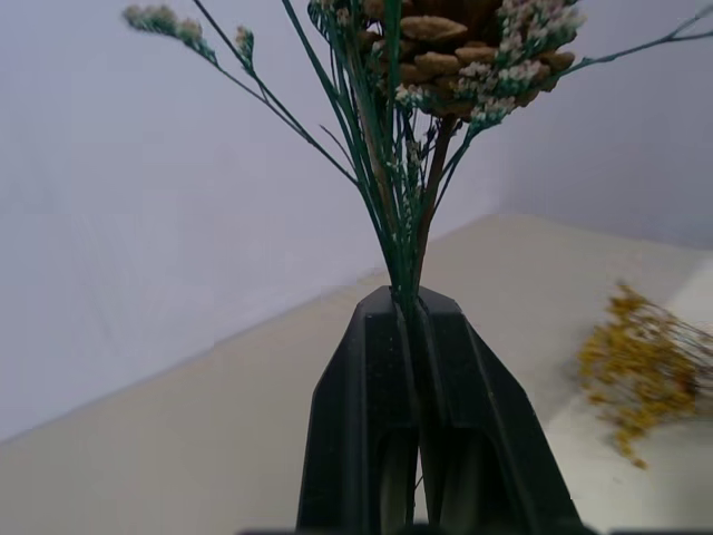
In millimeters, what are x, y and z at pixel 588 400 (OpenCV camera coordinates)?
(234, 133, 441)

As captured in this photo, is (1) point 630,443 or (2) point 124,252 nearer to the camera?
(1) point 630,443

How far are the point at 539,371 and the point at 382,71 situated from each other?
0.47 metres

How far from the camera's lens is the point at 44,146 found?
17.42 inches

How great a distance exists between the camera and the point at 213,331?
2.012 feet

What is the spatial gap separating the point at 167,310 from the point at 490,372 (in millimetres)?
564

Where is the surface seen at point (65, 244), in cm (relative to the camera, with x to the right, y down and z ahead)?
(-32.0, -2.7, 47.7)

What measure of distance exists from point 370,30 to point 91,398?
593 mm

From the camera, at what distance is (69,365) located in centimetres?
51.1

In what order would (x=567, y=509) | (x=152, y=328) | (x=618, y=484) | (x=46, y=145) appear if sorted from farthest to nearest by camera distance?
(x=152, y=328) > (x=46, y=145) > (x=618, y=484) > (x=567, y=509)

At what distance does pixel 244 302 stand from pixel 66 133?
0.974 ft

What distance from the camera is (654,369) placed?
0.40 m

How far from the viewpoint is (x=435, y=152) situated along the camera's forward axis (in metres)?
0.09

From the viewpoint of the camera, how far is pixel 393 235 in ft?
0.30

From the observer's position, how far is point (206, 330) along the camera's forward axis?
607 mm

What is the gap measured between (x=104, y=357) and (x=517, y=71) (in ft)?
1.91

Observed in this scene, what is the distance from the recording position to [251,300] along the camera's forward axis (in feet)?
2.09

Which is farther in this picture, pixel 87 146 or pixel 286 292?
pixel 286 292

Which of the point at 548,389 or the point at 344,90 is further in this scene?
the point at 548,389

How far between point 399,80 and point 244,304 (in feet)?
1.89

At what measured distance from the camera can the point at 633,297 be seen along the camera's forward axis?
44.3 cm

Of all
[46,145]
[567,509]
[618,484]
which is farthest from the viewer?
[46,145]

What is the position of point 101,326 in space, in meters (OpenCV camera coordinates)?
(-0.306, 0.068, 0.522)
